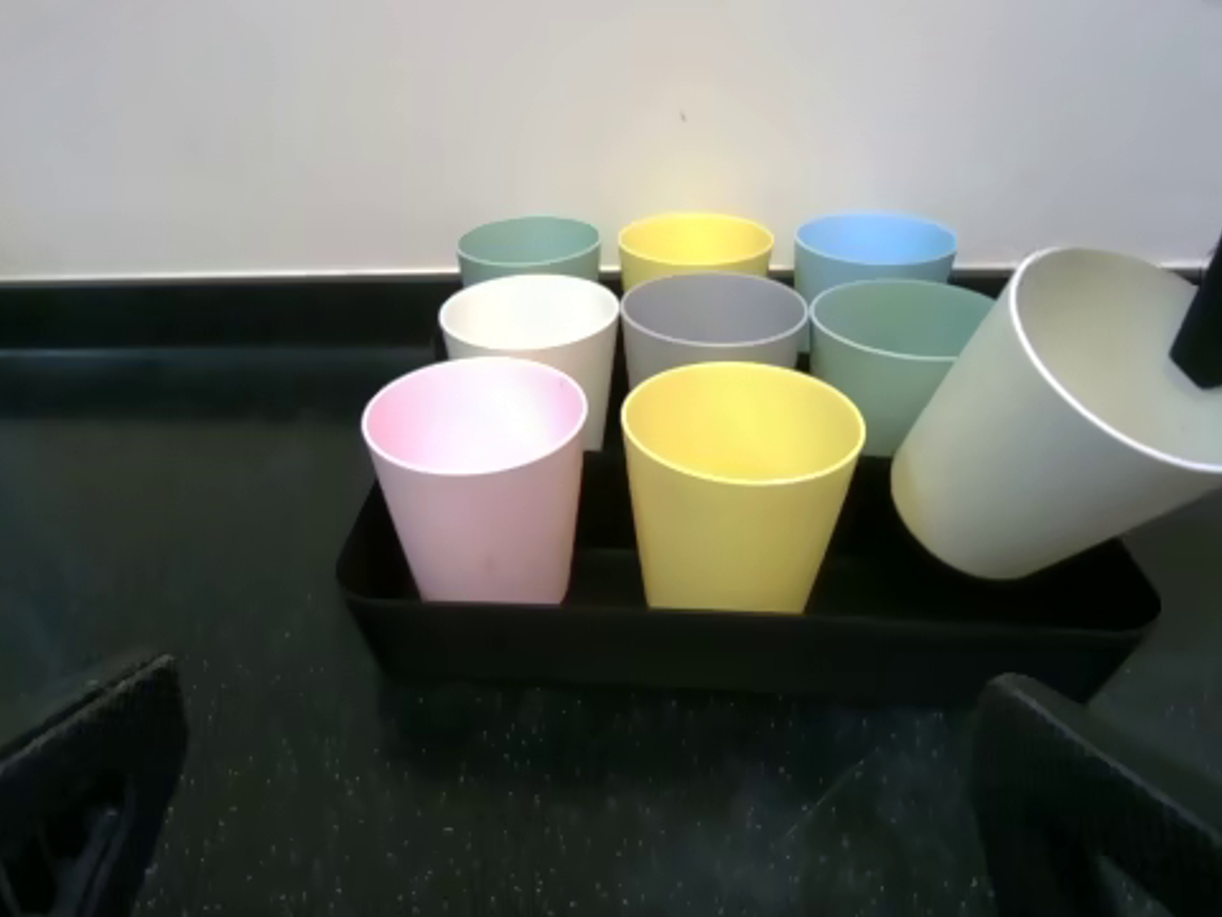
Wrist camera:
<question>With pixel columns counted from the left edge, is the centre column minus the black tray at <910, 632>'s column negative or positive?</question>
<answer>Negative.</answer>
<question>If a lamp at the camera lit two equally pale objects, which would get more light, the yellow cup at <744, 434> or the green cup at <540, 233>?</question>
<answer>The yellow cup.</answer>
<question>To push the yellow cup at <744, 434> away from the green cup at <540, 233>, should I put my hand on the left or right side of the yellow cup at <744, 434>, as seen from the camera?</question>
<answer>Left.</answer>
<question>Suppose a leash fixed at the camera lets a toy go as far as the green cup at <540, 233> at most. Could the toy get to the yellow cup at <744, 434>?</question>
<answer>Yes.</answer>
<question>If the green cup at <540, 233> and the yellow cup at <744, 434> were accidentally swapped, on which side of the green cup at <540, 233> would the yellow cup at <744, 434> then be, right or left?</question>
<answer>Left.</answer>
